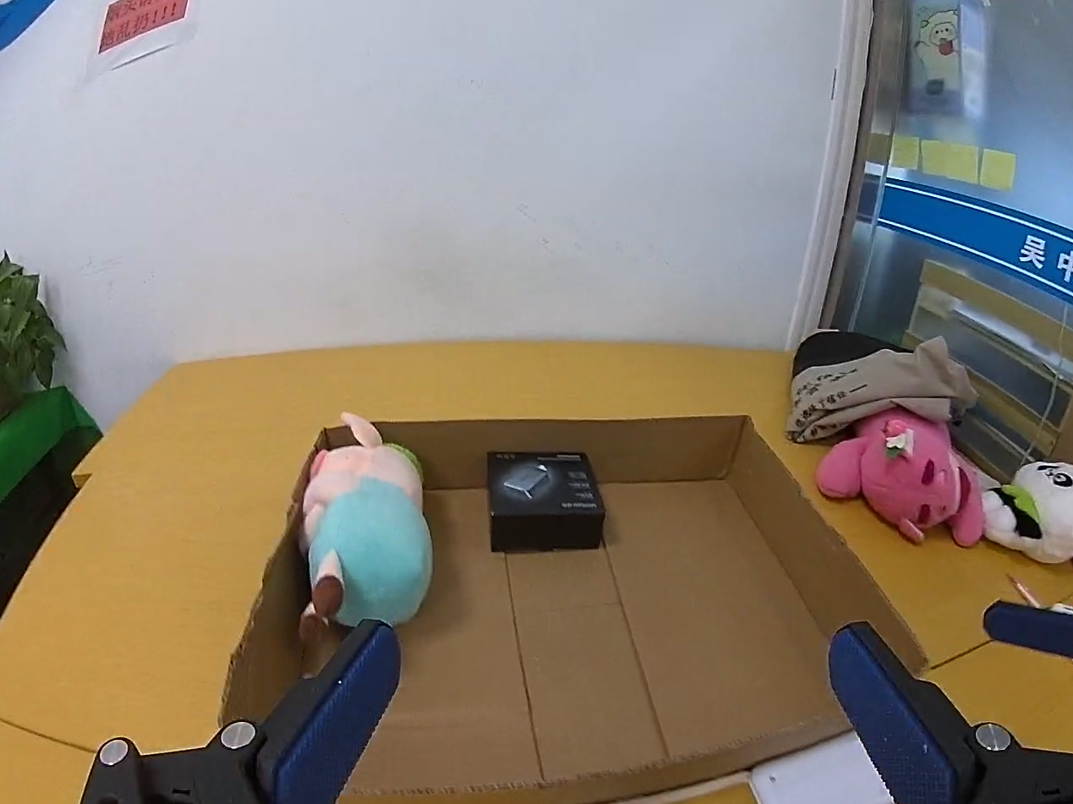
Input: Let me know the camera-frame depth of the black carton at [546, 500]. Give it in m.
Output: roughly 0.451 metres
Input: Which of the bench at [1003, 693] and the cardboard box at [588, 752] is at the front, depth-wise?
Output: the cardboard box
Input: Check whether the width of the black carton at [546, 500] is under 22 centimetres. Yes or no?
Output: yes
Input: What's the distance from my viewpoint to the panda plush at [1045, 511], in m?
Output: roughly 0.495 metres
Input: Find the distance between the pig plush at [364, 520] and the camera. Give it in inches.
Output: roughly 12.5 inches
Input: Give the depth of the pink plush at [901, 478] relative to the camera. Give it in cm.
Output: roughly 52.5 centimetres
